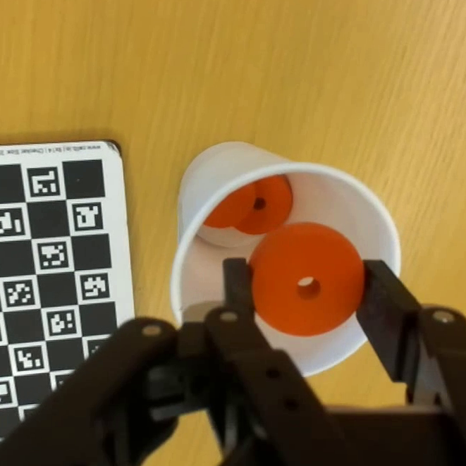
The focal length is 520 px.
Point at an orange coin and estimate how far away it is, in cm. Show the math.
Position in the image: (294, 246)
Endpoints: (302, 223), (313, 336)
Size in pixels = sqrt((313 - 302)^2 + (336 - 223)^2) = 114 px
Physical size: about 3.7 cm
Depth = focal length * physical size / size in pixels = 520 * 3.7 / 114 = 16.9 cm
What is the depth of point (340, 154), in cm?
29.4
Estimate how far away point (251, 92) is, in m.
0.272
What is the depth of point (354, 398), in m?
0.360
